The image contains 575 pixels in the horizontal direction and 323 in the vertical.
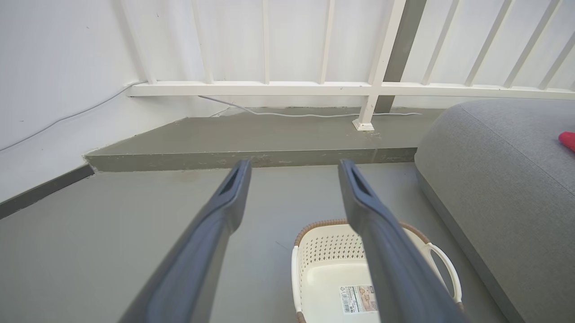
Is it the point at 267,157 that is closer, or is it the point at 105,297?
the point at 105,297

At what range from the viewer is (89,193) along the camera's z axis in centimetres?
68.7

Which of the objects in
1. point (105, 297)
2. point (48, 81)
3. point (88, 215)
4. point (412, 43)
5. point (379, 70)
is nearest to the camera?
point (105, 297)

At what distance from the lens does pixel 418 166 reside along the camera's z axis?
26.42 inches

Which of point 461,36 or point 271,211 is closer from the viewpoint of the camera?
point 271,211

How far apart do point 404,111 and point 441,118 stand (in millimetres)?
485

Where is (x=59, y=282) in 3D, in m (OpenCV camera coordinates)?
(-0.539, 0.307, 0.479)

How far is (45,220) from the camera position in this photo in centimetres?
60.1

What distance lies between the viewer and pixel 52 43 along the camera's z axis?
523mm

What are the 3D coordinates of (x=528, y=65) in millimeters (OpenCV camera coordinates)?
(936, -345, 793)

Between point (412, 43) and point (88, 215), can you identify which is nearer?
point (88, 215)

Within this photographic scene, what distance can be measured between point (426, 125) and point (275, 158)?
2.237ft

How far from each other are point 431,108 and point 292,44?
75.8 cm

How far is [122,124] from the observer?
2.479 ft

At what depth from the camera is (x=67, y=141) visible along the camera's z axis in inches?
25.61

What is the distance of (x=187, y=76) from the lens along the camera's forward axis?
846 mm

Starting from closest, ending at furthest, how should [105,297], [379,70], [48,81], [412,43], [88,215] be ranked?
[105,297]
[48,81]
[88,215]
[379,70]
[412,43]

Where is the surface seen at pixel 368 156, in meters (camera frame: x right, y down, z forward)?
(0.304, 0.010, 0.823)

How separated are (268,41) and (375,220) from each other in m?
0.715

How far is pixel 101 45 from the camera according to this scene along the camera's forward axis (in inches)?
23.73

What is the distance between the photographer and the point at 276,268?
1.772ft

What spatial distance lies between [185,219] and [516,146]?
0.816 m

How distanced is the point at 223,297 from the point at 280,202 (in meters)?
0.296
